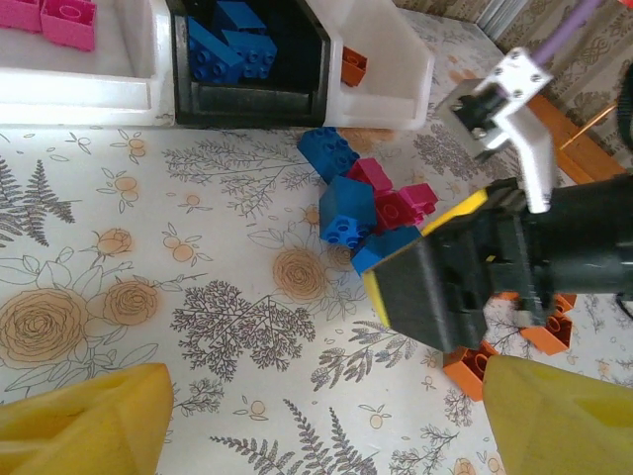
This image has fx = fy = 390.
Prompt: is the blue brick at pixel column 328, row 152 thinner than 2 centimeters across
Reply YES or NO.
Response: NO

Prompt: Ranking the orange brick at pixel column 465, row 365 and the white container at pixel column 390, row 99 by distance from the camera, which comes out farther?
Response: The white container lies farther out.

